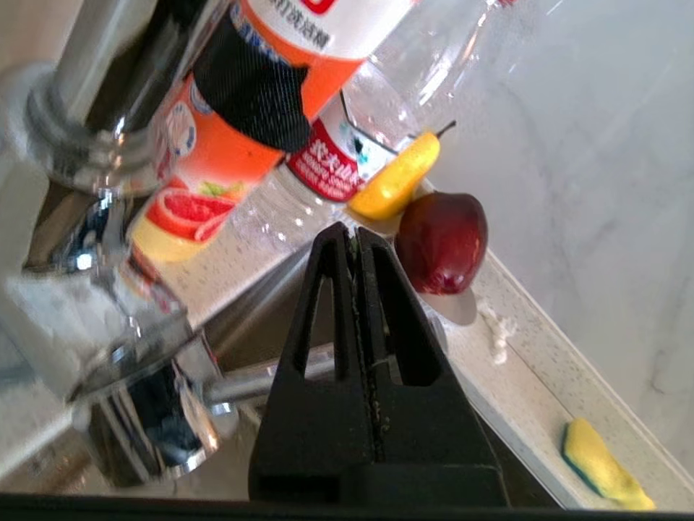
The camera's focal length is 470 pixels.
Is the red apple at (442, 242) more than 4.3 inches wide, edge to edge?
no
Tell which is farther away: the red apple at (442, 242) or the chrome faucet at (81, 218).
From the camera's viewpoint, the farther of the red apple at (442, 242) and the chrome faucet at (81, 218) is the red apple.
From where this photo was taken, how far away is the yellow sponge at (601, 466)? Give it in inches.
The yellow sponge at (601, 466) appears at a camera distance of 15.3 inches.
